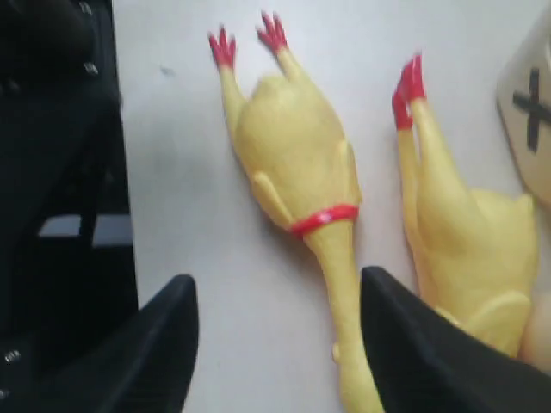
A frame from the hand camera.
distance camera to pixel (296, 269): 32.9 centimeters
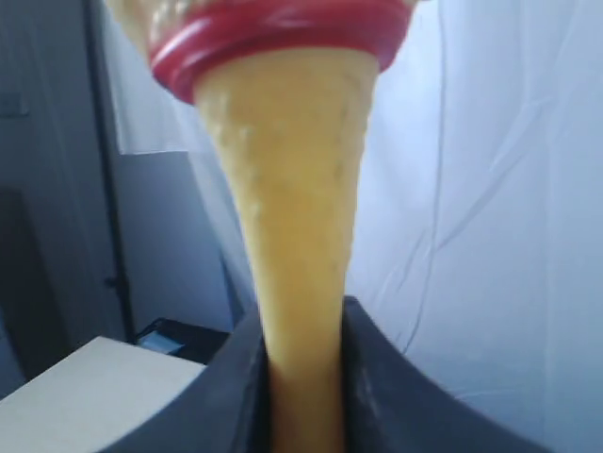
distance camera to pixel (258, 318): 10.2 centimeters
